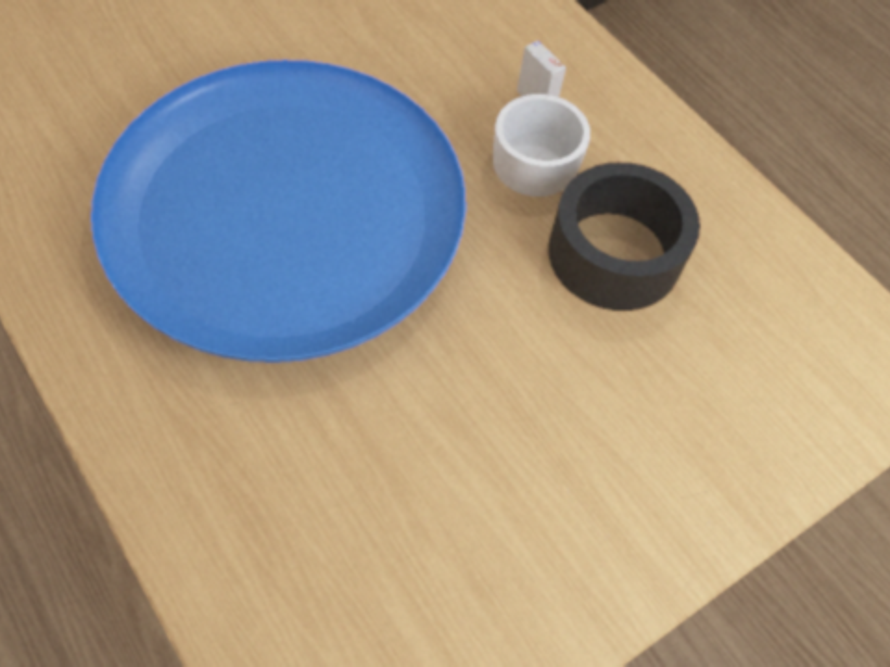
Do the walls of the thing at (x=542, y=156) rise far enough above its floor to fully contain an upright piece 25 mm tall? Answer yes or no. yes
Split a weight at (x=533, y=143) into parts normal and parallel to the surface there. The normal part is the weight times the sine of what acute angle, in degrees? 89
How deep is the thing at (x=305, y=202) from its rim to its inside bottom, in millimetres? 23
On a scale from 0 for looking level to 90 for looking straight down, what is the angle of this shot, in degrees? 60
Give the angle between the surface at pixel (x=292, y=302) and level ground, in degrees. 0
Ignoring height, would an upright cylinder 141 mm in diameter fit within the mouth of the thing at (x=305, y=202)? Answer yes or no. yes
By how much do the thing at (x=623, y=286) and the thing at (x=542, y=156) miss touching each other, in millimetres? 17
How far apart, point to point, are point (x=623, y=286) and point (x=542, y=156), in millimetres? 152
